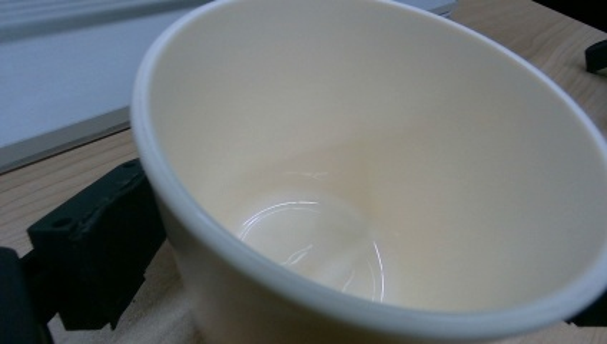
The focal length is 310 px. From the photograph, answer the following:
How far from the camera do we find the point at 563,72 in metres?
0.28

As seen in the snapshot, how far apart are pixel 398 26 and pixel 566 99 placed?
0.135 ft

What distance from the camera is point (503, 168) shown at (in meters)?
0.07

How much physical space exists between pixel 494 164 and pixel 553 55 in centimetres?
32.5

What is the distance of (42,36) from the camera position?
16.9 centimetres

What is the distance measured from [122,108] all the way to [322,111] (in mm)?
102

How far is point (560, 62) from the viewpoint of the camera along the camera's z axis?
0.30m

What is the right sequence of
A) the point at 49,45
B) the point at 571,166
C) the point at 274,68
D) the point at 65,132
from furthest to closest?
the point at 49,45
the point at 65,132
the point at 274,68
the point at 571,166

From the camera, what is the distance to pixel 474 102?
0.262ft

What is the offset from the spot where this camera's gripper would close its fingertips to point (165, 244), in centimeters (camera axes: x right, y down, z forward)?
(-6.4, 2.6, 1.1)

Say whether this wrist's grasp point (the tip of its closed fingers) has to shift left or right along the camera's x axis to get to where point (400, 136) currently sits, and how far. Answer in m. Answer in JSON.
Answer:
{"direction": "right", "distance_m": 0.022}

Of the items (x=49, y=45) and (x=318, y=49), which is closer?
(x=318, y=49)

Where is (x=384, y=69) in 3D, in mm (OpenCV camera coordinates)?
(24, -30, 91)

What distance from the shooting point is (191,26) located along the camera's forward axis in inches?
2.36

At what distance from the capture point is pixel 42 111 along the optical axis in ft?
0.45

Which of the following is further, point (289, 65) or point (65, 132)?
point (65, 132)

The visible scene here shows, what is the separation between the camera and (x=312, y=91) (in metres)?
0.10

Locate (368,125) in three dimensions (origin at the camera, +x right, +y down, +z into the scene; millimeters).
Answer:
(22, -16, 107)

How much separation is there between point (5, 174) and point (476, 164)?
17.9 cm

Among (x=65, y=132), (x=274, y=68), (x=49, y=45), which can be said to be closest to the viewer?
(x=274, y=68)

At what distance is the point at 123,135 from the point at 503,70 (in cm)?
15.9

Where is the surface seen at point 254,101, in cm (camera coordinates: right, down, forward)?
(-1.5, -2.1, 9.1)

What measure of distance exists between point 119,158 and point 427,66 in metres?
0.14

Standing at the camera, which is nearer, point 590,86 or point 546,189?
point 546,189

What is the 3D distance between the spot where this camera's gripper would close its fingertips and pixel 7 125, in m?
0.14

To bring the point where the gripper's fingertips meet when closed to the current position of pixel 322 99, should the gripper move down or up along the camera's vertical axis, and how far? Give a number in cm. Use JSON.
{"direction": "up", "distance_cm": 2.6}

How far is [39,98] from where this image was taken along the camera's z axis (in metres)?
0.14
